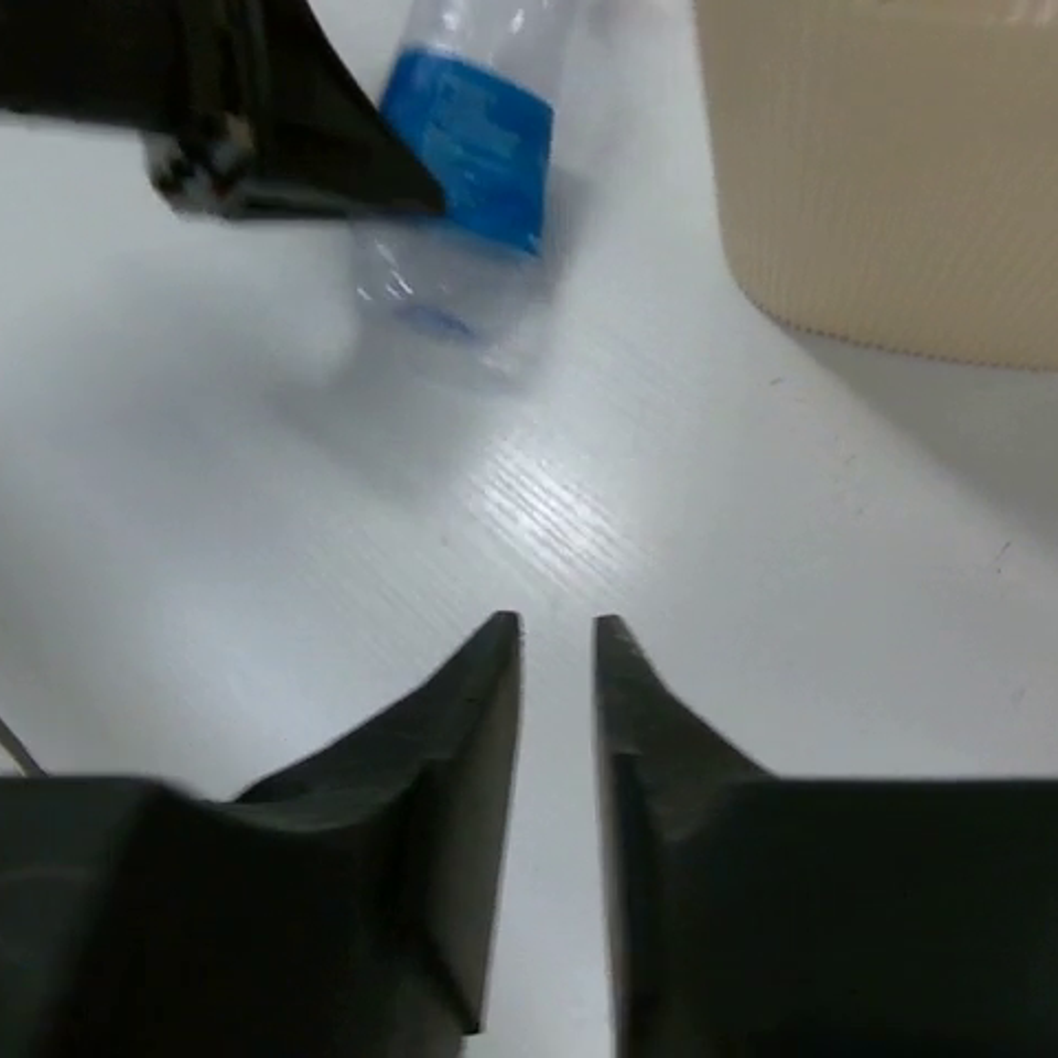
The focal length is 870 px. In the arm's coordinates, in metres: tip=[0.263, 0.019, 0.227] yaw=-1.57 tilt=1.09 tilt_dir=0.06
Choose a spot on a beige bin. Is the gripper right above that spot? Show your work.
Beige bin: pixel (981, 181)
Where the gripper would land: (641, 681)
Offset right in the image ≈ 0.105 m
Offset up in the image ≈ 0.128 m
Image right, in the arm's axes = (cos(yaw), sin(yaw)) = (cos(-1.57), sin(-1.57)) = (0.001, -1.000)
Image up, in the arm's axes = (-sin(yaw), cos(yaw)) = (1.000, 0.001)
Move = offset right * image right + offset up * image up = 0.105 * (0.001, -1.000) + 0.128 * (1.000, 0.001) = (0.128, -0.105) m
Goal = tip + move = (0.263, 0.019) + (0.128, -0.105) = (0.391, -0.086) m
Distance to move = sqrt(0.128^2 + (-0.105)^2) = 0.166 m
Lined up (within 0.02 m)? 0.166 >= 0.02, so no
